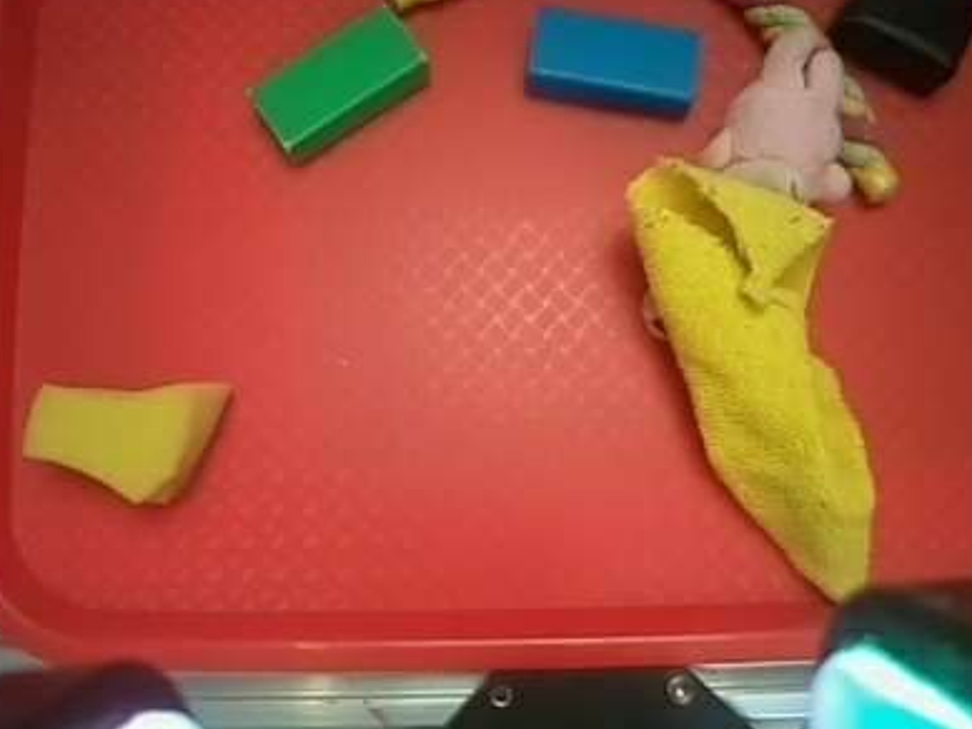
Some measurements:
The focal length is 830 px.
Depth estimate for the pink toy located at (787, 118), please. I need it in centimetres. 27.5 cm
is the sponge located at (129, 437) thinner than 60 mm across yes
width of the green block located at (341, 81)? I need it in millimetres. 32 mm
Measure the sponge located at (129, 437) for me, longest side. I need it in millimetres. 64 mm
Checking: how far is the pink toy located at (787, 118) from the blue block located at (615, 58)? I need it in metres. 0.066 m
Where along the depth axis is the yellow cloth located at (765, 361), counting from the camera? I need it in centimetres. 25.5 cm
